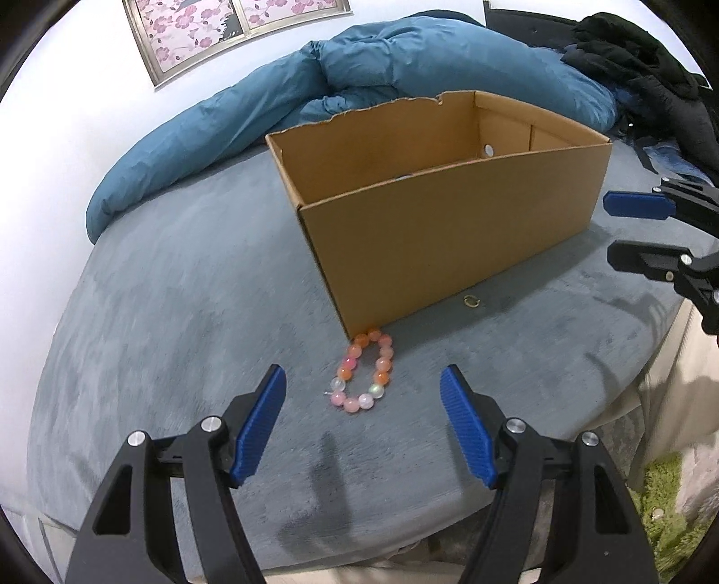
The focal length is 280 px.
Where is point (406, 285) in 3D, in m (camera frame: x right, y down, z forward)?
(0.031, -0.011, 0.180)

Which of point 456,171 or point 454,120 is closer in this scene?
point 456,171

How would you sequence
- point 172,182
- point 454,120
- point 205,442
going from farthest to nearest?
point 172,182
point 454,120
point 205,442

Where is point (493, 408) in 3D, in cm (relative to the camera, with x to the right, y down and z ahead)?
(4.6, 3.7, 8.3)

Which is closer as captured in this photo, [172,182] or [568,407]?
[568,407]

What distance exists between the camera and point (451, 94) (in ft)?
0.91

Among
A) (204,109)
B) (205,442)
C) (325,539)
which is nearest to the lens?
(205,442)

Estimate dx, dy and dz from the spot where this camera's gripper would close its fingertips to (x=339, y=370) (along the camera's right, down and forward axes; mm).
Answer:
(-14, 11, 53)

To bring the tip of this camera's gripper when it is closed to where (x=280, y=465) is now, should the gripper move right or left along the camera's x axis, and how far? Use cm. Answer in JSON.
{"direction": "left", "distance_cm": 5.0}

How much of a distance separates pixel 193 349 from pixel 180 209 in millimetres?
414

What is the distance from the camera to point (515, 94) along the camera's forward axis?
35.3 centimetres

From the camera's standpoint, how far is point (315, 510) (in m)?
0.13

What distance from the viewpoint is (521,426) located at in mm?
70

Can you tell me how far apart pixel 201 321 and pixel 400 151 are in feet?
1.03

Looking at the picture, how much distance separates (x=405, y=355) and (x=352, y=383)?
41mm

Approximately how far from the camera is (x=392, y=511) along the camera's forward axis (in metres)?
0.12

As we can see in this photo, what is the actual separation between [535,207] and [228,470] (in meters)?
0.23

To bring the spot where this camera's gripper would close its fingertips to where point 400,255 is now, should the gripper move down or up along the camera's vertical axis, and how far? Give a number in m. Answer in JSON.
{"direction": "up", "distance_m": 0.062}

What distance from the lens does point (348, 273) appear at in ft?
0.51

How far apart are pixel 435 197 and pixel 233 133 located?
63.0 cm

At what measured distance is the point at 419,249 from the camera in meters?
0.16

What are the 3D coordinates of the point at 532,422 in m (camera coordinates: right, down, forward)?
(0.107, 0.075, 0.136)

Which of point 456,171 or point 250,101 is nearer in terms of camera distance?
point 456,171

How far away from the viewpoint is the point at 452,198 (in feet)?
0.45

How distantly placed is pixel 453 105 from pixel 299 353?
0.36 m

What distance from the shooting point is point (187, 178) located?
605mm

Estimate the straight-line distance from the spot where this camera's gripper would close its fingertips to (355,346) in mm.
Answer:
64
